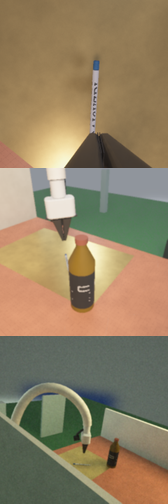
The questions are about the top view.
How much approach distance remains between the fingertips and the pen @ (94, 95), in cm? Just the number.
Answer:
9.0
